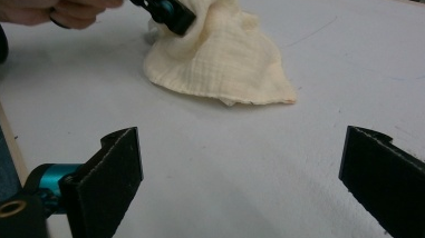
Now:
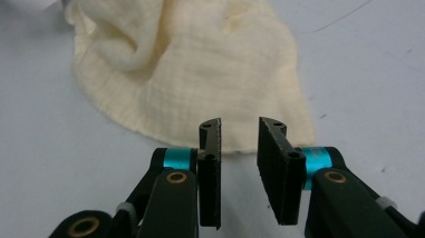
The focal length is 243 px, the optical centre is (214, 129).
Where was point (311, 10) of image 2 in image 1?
[285, 35]
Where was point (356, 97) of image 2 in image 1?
[319, 78]
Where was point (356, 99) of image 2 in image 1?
[319, 79]
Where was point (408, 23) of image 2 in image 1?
[345, 41]
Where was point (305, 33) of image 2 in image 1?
[282, 47]
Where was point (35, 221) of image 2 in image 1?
hidden
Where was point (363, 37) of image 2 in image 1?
[319, 48]
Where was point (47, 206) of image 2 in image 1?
hidden
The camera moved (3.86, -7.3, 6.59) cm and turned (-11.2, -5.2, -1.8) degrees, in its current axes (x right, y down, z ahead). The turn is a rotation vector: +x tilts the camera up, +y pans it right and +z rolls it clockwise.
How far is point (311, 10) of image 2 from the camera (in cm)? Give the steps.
Match in image 1: (285, 35)
Lens distortion: small
Corrected for the turn = (285, 35) rotated by (11.2, 5.2, 1.8) degrees = (323, -26)
Parallax in y = -26 − 10 = -36 px
Pixels from centre = -26 − 129 = -155 px
Depth = (focal length × move down − pixels from centre × move ahead) / parallax = (243 × (-7.3) − (-155) × 6.59) / (-36) = (-1773.9 − (-1021.45)) / (-36) = -752.45 / (-36) = 20.9 cm
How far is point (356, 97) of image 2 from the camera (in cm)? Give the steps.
Match in image 1: (319, 78)
Lens distortion: small
Corrected for the turn = (319, 78) rotated by (11.2, 5.2, 1.8) degrees = (357, 26)
Parallax in y = 26 − 97 = -71 px
Pixels from centre = 26 − 129 = -103 px
Depth = (focal length × move down − pixels from centre × move ahead) / parallax = (243 × (-7.3) − (-103) × 6.59) / (-71) = (-1773.9 − (-678.77)) / (-71) = -1095.13 / (-71) = 15.4 cm
